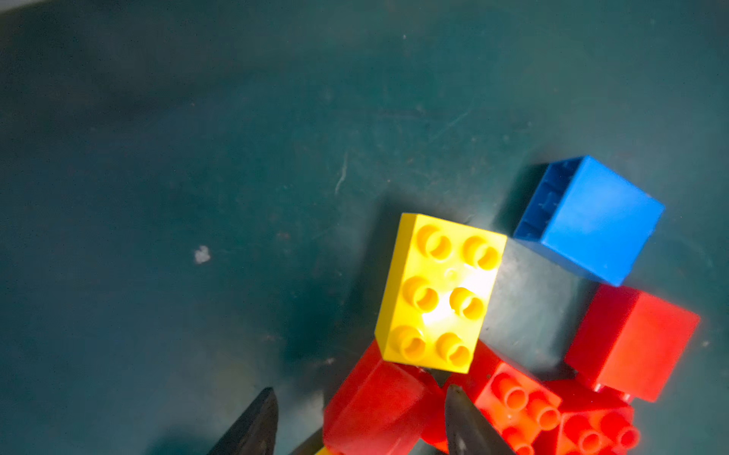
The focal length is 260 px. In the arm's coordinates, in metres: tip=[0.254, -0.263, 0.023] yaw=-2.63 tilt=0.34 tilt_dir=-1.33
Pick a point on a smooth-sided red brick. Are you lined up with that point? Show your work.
Smooth-sided red brick: at (374, 405)
Where the gripper would land: (361, 380)
Error right in the image ~ 0.005 m
Error up in the image ~ -0.006 m
Image right, in the arm's axes = (cos(yaw), sin(yaw)) = (cos(-2.63), sin(-2.63)) = (-0.872, -0.490)
Image up, in the arm's axes = (-sin(yaw), cos(yaw)) = (0.490, -0.872)
Move = error right * image right + error up * image up = 0.005 * (-0.872, -0.490) + (-0.006) * (0.490, -0.872) = (-0.007, 0.003) m
Target = tip + move = (0.254, -0.263) + (-0.007, 0.003) = (0.247, -0.260) m
Length of the move = sqrt((-0.007)**2 + 0.003**2) = 0.008 m
Lined up (within 0.02 m)? 0.008 < 0.02, so yes
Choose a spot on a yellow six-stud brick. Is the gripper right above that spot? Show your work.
Yellow six-stud brick: at (440, 292)
Where the gripper would land: (361, 380)
Error right in the image ~ 0.026 m
Error up in the image ~ 0.034 m
Image right, in the arm's axes = (cos(yaw), sin(yaw)) = (cos(-2.63), sin(-2.63)) = (-0.872, -0.490)
Image up, in the arm's axes = (-sin(yaw), cos(yaw)) = (0.490, -0.872)
Move = error right * image right + error up * image up = 0.026 * (-0.872, -0.490) + 0.034 * (0.490, -0.872) = (-0.006, -0.042) m
Target = tip + move = (0.254, -0.263) + (-0.006, -0.042) = (0.248, -0.305) m
Length of the move = sqrt((-0.006)**2 + (-0.042)**2) = 0.042 m
Lined up (within 0.02 m)? 0.042 >= 0.02, so no
